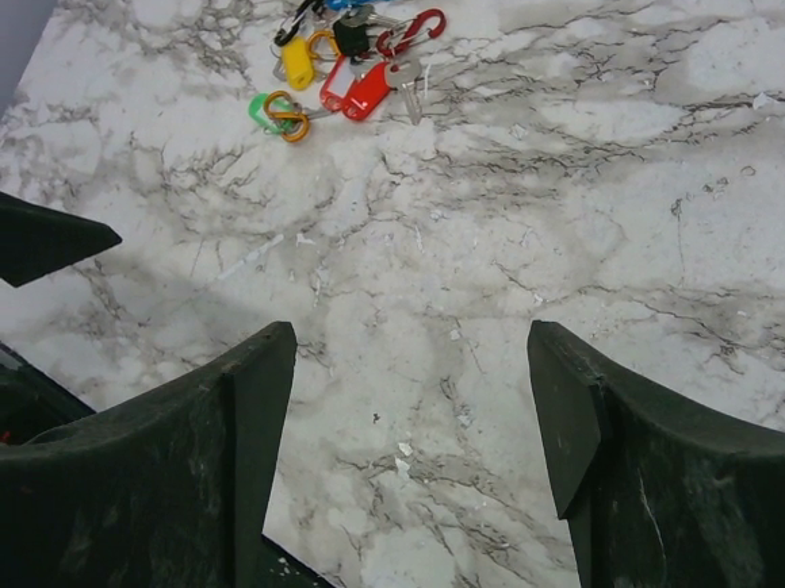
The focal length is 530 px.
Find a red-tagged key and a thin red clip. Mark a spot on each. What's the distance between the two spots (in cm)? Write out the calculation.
Red-tagged key: pixel (366, 95), depth ≈ 36.2 cm
Thin red clip: pixel (435, 14), depth ≈ 35.8 cm
Offset in the image plane ≈ 7.1 cm
Depth offset = 36.2 - 35.8 = 0.4 cm
Distance = sqrt(offset in the image plane^2 + depth offset^2) = sqrt(7.1^2 + 0.4^2) = 7.1 cm
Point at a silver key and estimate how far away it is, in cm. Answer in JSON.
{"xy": [401, 75], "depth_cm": 35.7}
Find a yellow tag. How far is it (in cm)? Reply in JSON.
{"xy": [295, 57], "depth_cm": 40.0}
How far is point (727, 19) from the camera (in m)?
0.28
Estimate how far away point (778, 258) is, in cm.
23.8
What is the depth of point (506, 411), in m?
0.27
